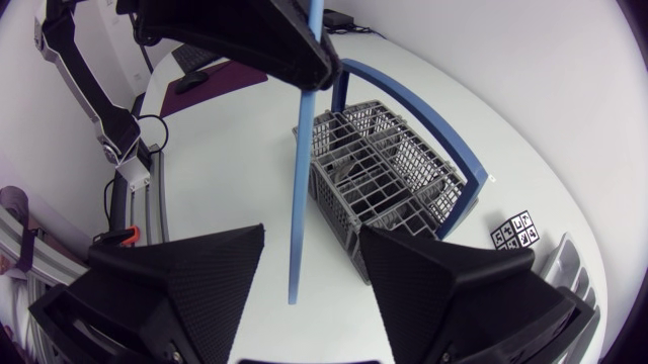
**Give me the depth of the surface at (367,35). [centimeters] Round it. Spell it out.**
Eighty-six centimetres.

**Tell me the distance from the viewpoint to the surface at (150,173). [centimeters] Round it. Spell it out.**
Thirty-seven centimetres.

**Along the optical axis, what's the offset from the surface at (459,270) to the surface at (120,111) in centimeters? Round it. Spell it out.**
Twenty-five centimetres.

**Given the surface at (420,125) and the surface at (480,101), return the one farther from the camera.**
The surface at (480,101).

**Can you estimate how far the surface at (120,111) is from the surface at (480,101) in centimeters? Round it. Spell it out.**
Ninety-one centimetres.

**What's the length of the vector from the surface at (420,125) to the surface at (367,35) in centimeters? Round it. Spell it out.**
Sixty-one centimetres.

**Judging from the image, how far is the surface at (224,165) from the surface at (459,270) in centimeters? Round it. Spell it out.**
Forty-four centimetres.

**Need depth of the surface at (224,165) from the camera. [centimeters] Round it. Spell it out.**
Forty-three centimetres.

